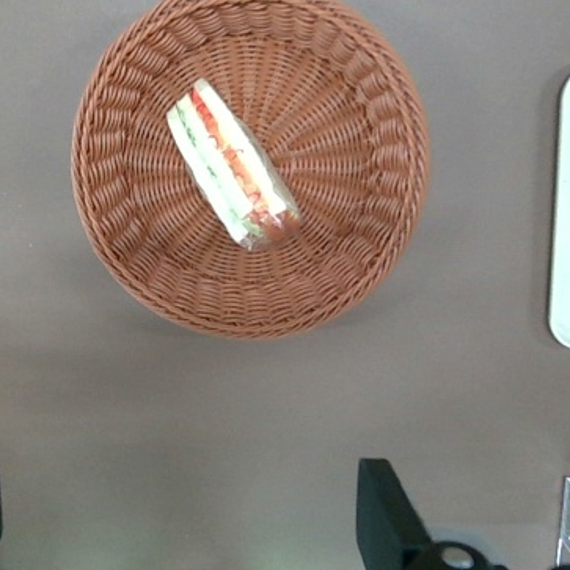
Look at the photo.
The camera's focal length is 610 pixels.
Question: If you measured both the round reddish-brown wicker basket located at (131,234) and the sandwich located at (231,167), which would turn out narrower?
A: the round reddish-brown wicker basket B: the sandwich
Answer: B

Question: If the sandwich located at (231,167) were picked up and set down at the round reddish-brown wicker basket located at (131,234), which way would it have moved across the image: left or right?
A: left B: right
Answer: A

